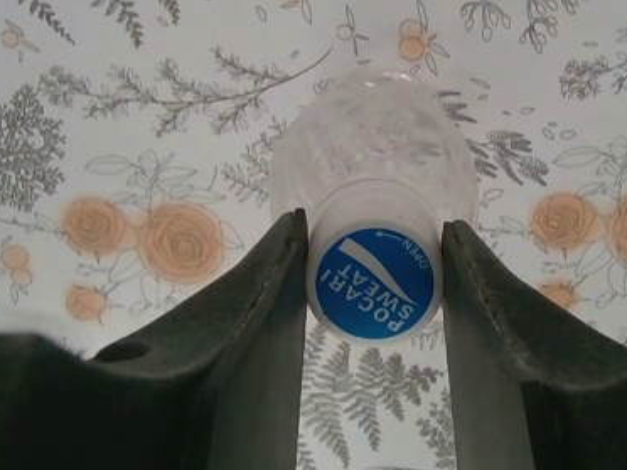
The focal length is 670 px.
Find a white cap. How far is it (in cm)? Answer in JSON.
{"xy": [376, 231], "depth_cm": 13.2}
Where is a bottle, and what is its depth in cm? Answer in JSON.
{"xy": [369, 283], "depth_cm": 10.3}
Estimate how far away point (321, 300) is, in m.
0.094
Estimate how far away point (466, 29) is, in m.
0.284
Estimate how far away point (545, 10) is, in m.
0.282
